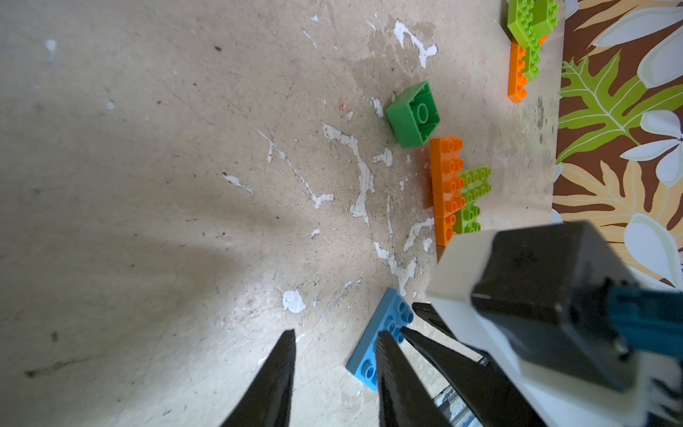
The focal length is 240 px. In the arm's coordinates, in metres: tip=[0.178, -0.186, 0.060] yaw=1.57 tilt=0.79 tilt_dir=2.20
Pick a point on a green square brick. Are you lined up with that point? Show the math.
Green square brick: at (413, 114)
Going straight down, the gripper lands at: (280, 303)
Offset right in the picture ≈ 0.093 m
Offset up in the picture ≈ 0.112 m
Picture right, in the arm's axes = (cos(yaw), sin(yaw)) = (cos(1.57), sin(1.57)) = (0.001, 1.000)
Picture up, in the arm's axes = (-sin(yaw), cos(yaw)) = (-1.000, 0.001)
Move = offset right × picture right + offset up × picture up = 0.093 × (0.001, 1.000) + 0.112 × (-1.000, 0.001) = (-0.112, 0.093) m
Goal = tip + move = (0.178, -0.186) + (-0.112, 0.093) = (0.066, -0.093) m
Distance to move = √((-0.112)² + 0.093²) = 0.146 m
Lined up (within 0.02 m)? 0.146 ≥ 0.02, so no
